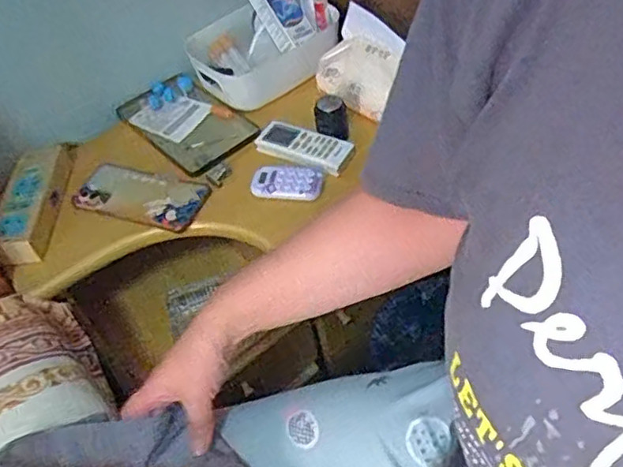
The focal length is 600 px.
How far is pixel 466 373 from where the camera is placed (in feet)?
0.845

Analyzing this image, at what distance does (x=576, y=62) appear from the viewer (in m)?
0.213

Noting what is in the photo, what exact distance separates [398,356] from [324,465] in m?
0.407

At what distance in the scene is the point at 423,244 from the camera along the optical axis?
0.430 metres

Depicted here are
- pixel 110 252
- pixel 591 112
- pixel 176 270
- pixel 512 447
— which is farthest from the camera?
pixel 176 270

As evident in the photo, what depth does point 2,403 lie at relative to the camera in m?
0.537

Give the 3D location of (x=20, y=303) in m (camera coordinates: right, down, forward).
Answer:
(-0.314, 0.075, 0.649)

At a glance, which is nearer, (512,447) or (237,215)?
(512,447)

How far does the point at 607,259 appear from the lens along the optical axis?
0.209 m

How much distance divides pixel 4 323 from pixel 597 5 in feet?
1.986

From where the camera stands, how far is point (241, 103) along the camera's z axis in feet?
2.728

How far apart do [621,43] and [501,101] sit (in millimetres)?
53

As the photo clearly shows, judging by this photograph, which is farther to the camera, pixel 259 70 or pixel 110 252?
pixel 259 70

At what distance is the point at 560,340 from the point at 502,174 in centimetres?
6.9

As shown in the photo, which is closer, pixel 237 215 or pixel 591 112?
pixel 591 112

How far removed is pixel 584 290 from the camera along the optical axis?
0.215m

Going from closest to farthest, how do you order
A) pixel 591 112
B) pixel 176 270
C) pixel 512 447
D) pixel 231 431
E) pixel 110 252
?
pixel 591 112, pixel 512 447, pixel 231 431, pixel 110 252, pixel 176 270

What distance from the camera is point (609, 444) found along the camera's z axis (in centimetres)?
20.9

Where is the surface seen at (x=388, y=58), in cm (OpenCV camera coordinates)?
(9.8, -22.1, 76.0)

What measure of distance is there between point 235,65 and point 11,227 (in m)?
0.369

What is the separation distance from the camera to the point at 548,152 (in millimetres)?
222

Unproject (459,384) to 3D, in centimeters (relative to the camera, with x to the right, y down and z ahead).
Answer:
(6.5, 6.7, 26.5)

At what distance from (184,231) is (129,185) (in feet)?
0.326
